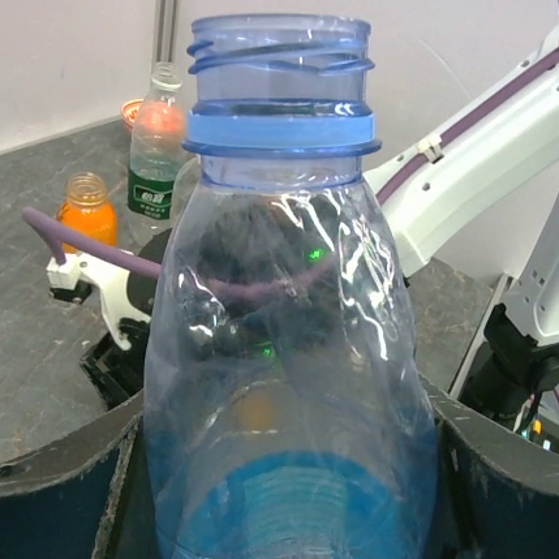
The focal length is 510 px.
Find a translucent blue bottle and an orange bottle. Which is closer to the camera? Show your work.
Translucent blue bottle: pixel (288, 418), depth ~ 8.4 cm
Orange bottle: pixel (86, 211), depth ~ 54.4 cm
Compare the depths: 8.4 < 54.4
Answer: translucent blue bottle
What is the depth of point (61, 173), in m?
0.736
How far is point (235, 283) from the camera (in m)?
0.086
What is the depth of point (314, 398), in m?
0.085
